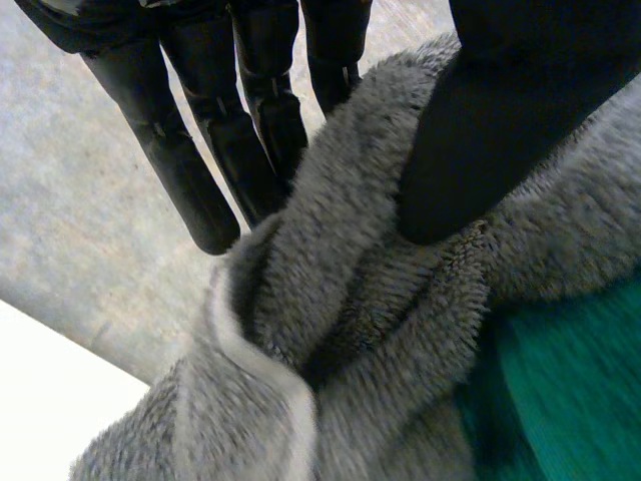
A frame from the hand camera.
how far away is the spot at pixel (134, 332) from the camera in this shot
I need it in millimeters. 463 mm
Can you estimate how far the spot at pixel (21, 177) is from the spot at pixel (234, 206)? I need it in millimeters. 225 mm
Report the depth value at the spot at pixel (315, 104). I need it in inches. 19.6 in
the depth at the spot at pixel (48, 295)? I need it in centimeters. 43.4 cm
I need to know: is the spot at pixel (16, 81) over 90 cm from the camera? no
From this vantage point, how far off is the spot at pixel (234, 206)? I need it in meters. 0.483 m
